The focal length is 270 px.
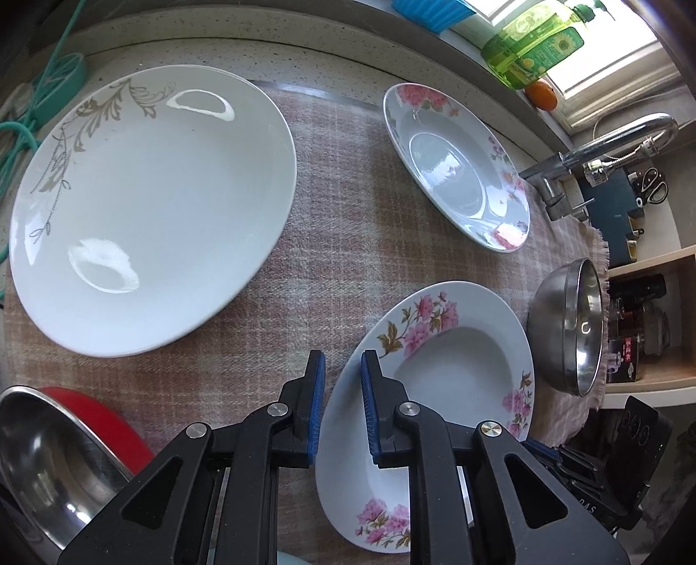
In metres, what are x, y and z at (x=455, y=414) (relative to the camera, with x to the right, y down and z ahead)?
(0.081, 0.092, 0.166)

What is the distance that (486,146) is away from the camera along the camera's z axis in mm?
232

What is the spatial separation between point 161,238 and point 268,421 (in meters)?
0.112

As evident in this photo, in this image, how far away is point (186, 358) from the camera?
0.116 metres

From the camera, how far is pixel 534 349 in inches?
8.14

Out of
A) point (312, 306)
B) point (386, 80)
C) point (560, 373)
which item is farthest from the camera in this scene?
point (386, 80)

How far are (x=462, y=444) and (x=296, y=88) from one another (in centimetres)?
29.5

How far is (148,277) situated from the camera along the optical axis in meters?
0.114

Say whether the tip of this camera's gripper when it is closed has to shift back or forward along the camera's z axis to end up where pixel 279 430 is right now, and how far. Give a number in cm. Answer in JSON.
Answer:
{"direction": "back", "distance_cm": 6.0}

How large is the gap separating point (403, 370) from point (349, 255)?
0.248ft

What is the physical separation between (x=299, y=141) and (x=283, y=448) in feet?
0.584

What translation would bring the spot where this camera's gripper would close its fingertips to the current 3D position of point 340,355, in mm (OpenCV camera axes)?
(-1, 3, 18)

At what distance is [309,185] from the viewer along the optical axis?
0.160 metres

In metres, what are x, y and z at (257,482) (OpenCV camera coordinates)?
(-0.020, 0.045, 0.048)

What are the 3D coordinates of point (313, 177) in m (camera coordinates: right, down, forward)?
(-0.019, -0.072, 0.162)

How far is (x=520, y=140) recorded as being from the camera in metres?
0.379

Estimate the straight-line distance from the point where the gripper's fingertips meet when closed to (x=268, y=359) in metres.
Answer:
0.040

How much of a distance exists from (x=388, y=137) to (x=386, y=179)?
0.050 metres

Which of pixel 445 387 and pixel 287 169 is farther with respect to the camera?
pixel 445 387

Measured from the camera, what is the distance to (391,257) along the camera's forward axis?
0.573ft

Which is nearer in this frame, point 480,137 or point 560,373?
point 560,373

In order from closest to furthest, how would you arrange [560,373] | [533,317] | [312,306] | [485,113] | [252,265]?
1. [252,265]
2. [312,306]
3. [560,373]
4. [533,317]
5. [485,113]

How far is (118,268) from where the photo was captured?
106 millimetres

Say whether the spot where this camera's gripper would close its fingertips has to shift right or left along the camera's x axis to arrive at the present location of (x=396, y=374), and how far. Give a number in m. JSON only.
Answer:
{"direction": "right", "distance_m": 0.031}

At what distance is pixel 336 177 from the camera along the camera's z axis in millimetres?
169

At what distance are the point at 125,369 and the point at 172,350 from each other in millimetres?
32

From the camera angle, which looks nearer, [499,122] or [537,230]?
[537,230]
